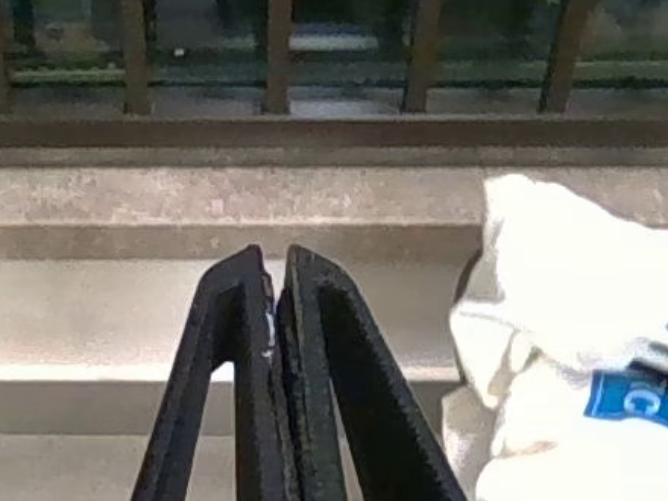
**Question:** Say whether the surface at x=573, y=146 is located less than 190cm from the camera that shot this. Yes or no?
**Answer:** yes

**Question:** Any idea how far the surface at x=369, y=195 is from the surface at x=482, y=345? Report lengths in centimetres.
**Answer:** Just about 34.4cm.

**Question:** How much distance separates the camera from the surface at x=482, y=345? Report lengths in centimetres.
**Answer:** 58.6cm from the camera.

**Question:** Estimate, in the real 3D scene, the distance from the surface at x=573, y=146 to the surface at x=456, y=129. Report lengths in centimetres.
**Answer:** Roughly 11.0cm in a straight line.

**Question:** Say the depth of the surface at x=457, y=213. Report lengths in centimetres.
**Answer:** The surface at x=457, y=213 sits about 90.4cm away.

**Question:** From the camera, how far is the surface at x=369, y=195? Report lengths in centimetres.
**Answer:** That's 91.0cm.

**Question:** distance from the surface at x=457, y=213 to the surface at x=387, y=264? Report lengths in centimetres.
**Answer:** My estimate is 7.9cm.

